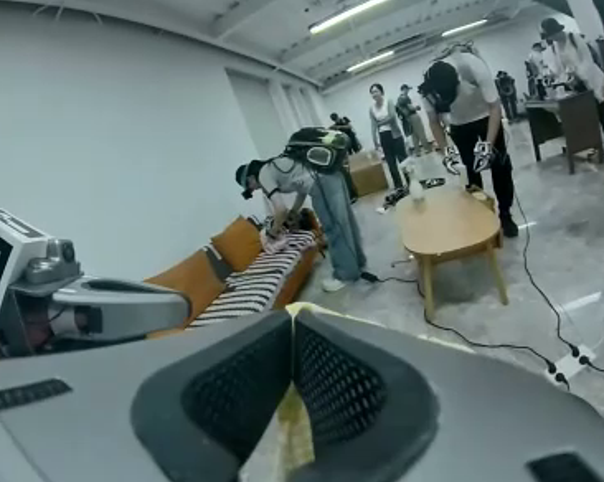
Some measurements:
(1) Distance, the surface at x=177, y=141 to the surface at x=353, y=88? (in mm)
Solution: About 4014mm
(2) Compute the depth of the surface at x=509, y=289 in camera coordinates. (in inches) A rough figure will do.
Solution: About 47in
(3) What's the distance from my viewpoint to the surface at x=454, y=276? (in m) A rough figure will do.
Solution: About 1.51m
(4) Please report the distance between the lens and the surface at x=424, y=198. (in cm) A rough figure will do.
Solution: About 169cm
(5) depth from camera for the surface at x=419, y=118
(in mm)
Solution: About 4898mm
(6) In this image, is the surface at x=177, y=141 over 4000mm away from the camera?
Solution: No
